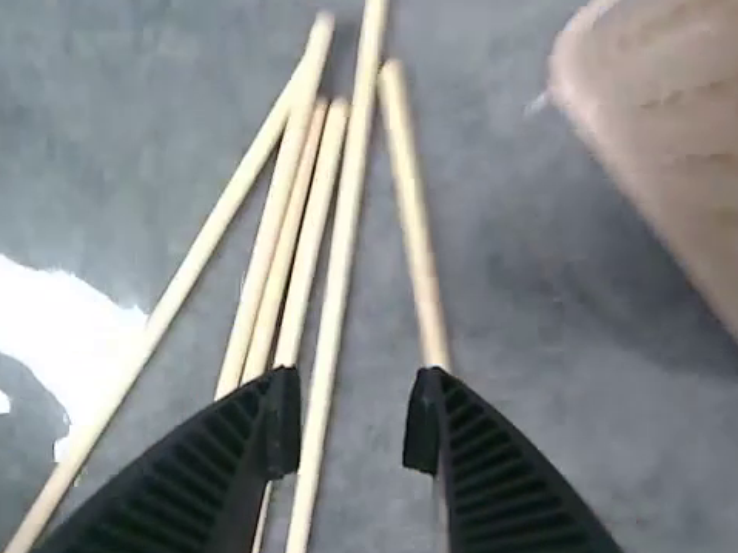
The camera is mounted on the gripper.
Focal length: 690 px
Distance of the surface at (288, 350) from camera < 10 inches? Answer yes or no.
Yes

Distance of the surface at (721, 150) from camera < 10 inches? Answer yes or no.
Yes

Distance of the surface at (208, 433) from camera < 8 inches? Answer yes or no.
Yes

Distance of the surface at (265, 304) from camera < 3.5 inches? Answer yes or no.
No

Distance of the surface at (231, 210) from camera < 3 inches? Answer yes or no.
No

